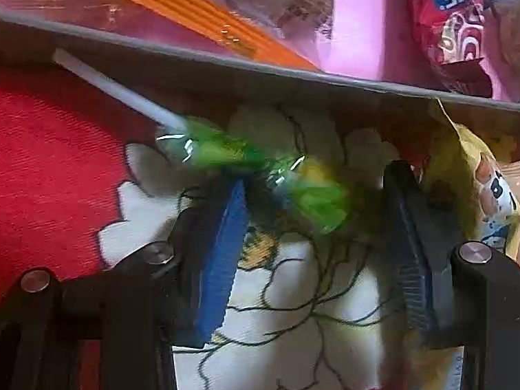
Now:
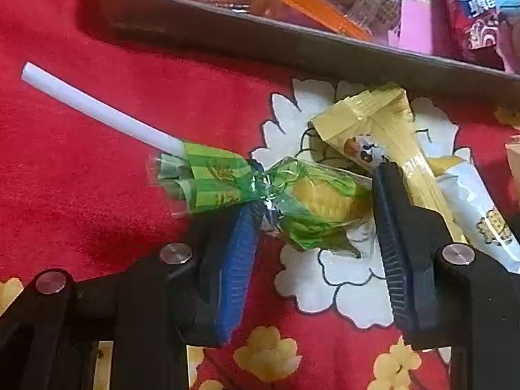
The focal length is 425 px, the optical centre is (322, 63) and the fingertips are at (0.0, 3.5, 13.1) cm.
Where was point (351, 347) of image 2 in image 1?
out of view
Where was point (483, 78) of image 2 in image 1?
[453, 106]
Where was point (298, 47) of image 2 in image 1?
[165, 70]
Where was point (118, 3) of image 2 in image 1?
out of view
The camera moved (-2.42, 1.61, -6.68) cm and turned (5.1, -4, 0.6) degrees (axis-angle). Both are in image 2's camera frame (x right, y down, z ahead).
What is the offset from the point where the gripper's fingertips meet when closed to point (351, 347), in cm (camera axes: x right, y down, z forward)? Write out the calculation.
Same point in image 1: out of view, so can't triangulate
Depth ≈ 13.0 cm
Right of the camera ≈ 1.1 cm
Down from the camera ≈ 10.3 cm
From the fingertips = (right, down, depth) - fingertips = (1.1, 10.3, 13.0) - (0.0, 3.5, 13.1) = (1.1, 6.8, -0.1) cm
Would the fingertips close on that exact spot? no
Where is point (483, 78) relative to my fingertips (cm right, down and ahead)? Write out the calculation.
Same point in image 1: (453, 106)
Lens distortion: small
Without the rotation = (453, 106) rotated by (-5.1, 4, -0.6) degrees = (489, 145)
Disparity in y = 145 - 78 = 67 px
Pixels from centre = 145 - 63 = 82 px
Depth = (focal length × move down - pixels from centre × move ahead) / disparity = (425 × 1.61 - 82 × (-6.68)) / 67 = (684.25 - (-547.76)) / 67 = 1232.01 / 67 = 18.4 cm
Right of the camera ≈ 7.3 cm
Down from the camera ≈ 0.7 cm
From the fingertips = (right, down, depth) - fingertips = (7.3, 0.7, 18.4) - (0.0, 3.5, 13.1) = (7.3, -2.8, 5.3) cm
Would the fingertips close on that exact spot? no
